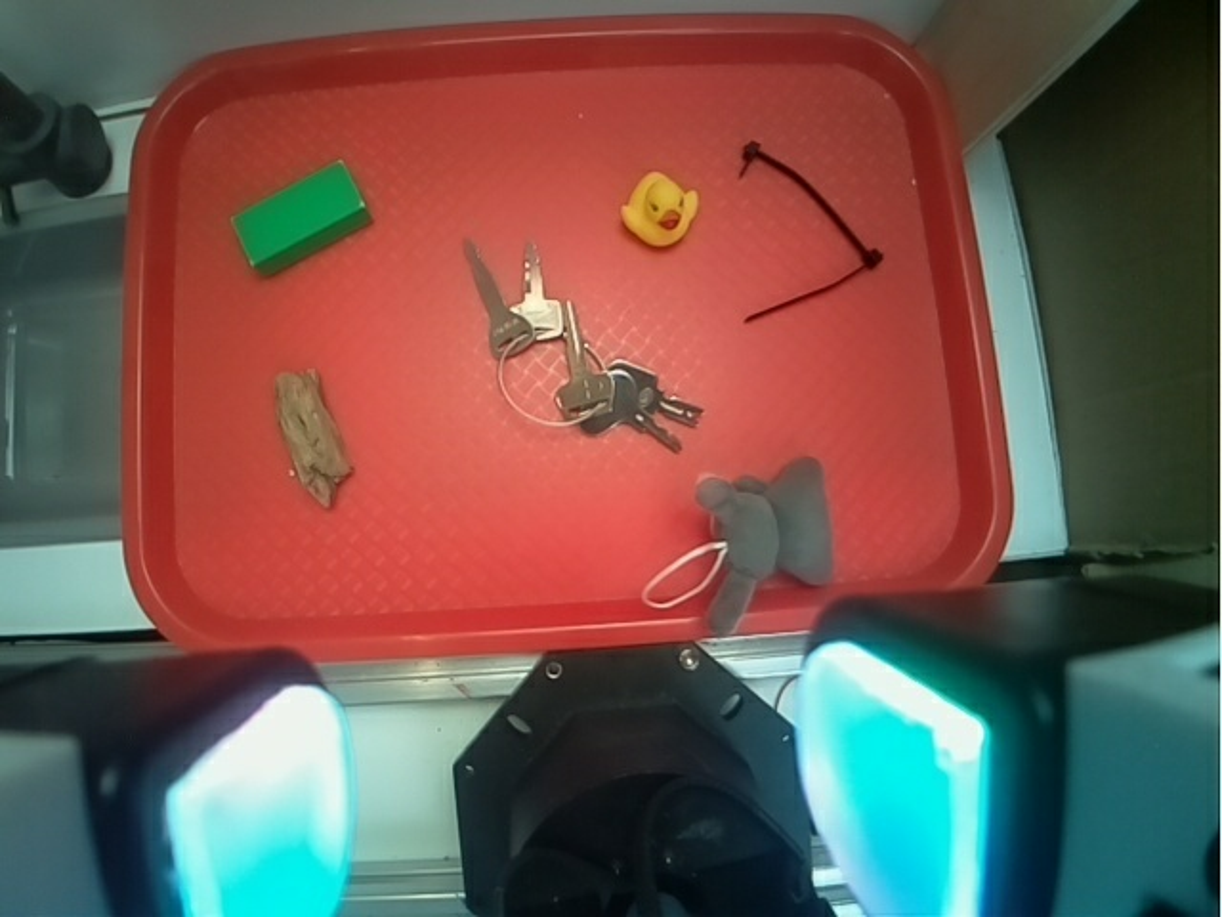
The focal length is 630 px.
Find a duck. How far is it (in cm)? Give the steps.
Position in the image: (663, 207)
Edges: (630, 196), (689, 228)
Size in the image = sqrt((689 - 630)^2 + (228 - 196)^2) = 67 px
Real size ≈ 3.1 cm
Distance from the camera = focal length * real size / size in the image = 630 * 3.1 / 67 = 29.1 cm
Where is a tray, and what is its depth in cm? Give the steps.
Position in the image: (170, 480)
Edges: (125, 359), (985, 313)
Size in the image = sqrt((985 - 125)^2 + (359 - 313)^2) = 861 px
Real size ≈ 40.0 cm
Distance from the camera = focal length * real size / size in the image = 630 * 40.0 / 861 = 29.3 cm
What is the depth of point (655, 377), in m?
0.29
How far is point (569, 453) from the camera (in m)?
0.29
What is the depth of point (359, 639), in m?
0.27
